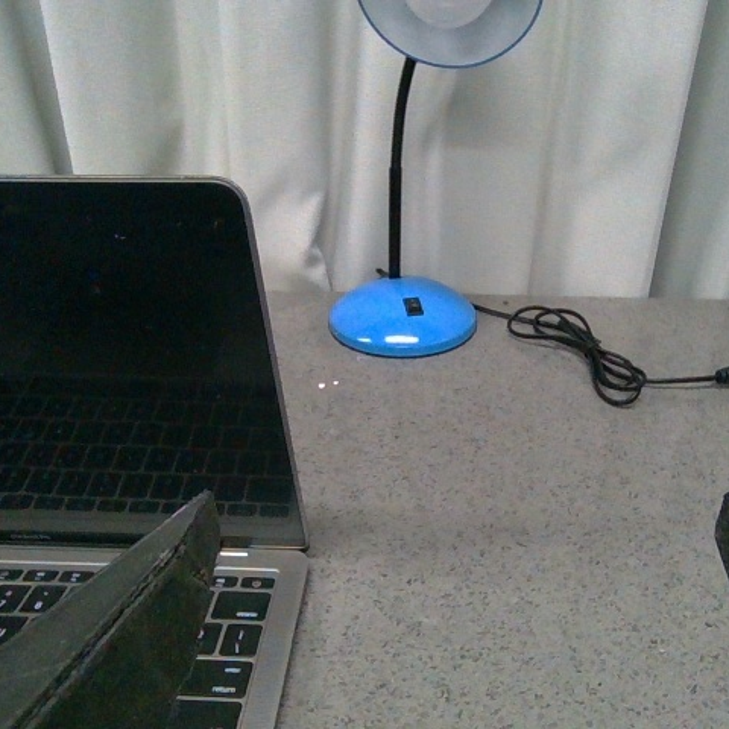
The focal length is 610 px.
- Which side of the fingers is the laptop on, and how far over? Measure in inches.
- 6in left
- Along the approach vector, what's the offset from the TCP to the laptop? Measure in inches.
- 6in
